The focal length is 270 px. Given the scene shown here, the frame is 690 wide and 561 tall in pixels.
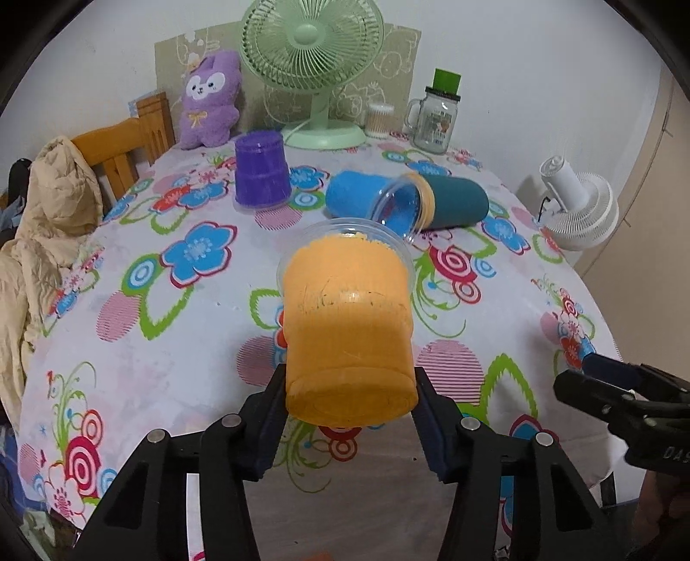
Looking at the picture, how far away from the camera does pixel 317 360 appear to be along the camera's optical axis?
0.303 feet

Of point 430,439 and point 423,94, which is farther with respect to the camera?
point 423,94

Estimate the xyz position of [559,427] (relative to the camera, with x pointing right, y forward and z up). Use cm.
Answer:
(17.9, 15.2, -10.6)

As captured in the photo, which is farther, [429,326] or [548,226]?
[548,226]

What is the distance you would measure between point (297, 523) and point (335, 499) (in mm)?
28

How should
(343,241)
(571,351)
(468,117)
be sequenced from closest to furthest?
(343,241) → (571,351) → (468,117)

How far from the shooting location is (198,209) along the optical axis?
0.280 meters

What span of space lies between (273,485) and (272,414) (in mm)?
83

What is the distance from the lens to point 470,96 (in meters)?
0.469

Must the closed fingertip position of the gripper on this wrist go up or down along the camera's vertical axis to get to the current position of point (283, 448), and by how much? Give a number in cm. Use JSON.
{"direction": "down", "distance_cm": 5.4}

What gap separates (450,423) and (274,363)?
0.426ft

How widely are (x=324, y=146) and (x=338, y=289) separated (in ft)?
1.357

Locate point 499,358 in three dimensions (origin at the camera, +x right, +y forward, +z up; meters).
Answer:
(0.126, 0.192, -0.047)

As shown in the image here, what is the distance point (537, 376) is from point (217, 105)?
644mm

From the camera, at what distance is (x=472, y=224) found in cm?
30.9

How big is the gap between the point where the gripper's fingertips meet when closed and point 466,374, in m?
0.105

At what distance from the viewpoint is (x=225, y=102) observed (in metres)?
0.374

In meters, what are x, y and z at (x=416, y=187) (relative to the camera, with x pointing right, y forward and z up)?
(0.063, 0.221, 0.104)

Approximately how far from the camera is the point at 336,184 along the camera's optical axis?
0.239 metres

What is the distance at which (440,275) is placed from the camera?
0.242 meters

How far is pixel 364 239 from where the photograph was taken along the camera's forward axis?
0.394 ft

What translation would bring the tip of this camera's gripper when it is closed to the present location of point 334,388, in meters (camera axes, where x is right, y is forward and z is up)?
(-0.004, -0.044, 0.005)

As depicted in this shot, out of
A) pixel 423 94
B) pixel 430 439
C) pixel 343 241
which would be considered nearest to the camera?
pixel 430 439

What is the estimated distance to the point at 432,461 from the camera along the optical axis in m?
0.073

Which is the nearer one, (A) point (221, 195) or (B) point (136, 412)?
(B) point (136, 412)

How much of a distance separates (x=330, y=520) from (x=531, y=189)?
3.286 ft

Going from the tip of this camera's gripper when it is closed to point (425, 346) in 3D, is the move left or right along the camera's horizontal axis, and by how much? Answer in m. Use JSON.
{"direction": "right", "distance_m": 0.059}
